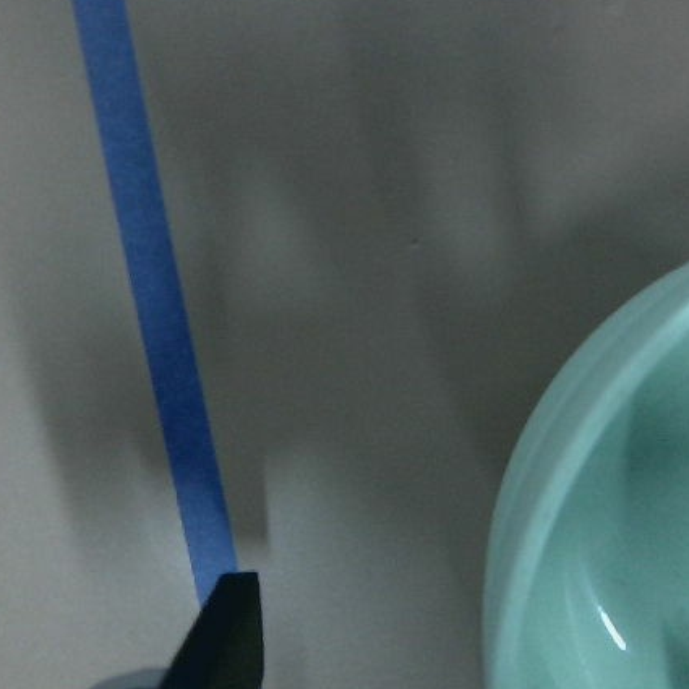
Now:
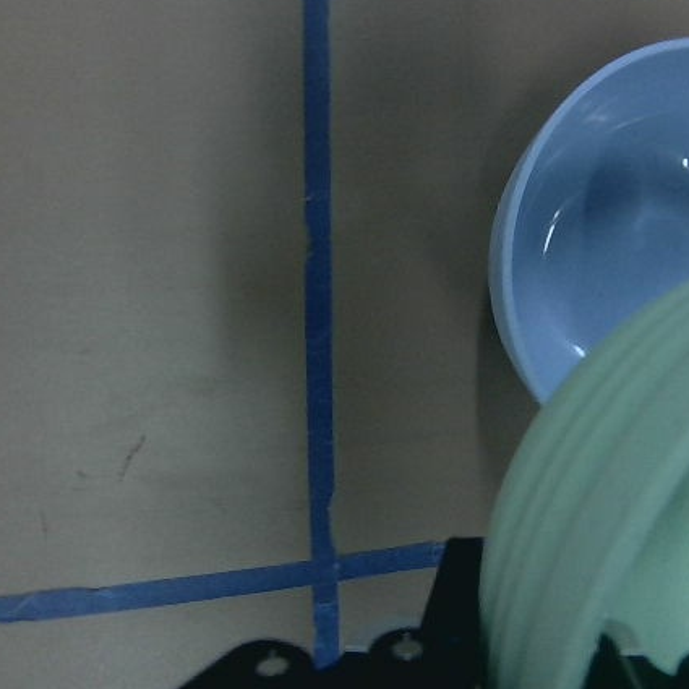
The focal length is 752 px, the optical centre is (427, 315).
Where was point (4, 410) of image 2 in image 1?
out of view
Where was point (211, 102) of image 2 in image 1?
out of view
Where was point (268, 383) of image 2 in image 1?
out of view
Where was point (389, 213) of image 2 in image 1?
out of view
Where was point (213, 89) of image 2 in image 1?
out of view
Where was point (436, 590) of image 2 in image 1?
on the gripper
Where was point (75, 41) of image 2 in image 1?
out of view
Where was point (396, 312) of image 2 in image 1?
out of view
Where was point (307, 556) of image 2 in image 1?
out of view
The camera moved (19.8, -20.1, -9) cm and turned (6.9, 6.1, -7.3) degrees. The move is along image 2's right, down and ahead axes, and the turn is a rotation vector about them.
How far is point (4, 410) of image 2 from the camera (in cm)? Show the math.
Same point in image 1: out of view, so can't triangulate
Depth by eye ≈ 26.5 cm
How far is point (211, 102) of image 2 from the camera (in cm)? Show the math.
Same point in image 1: out of view, so can't triangulate
Depth by eye ≈ 27.8 cm
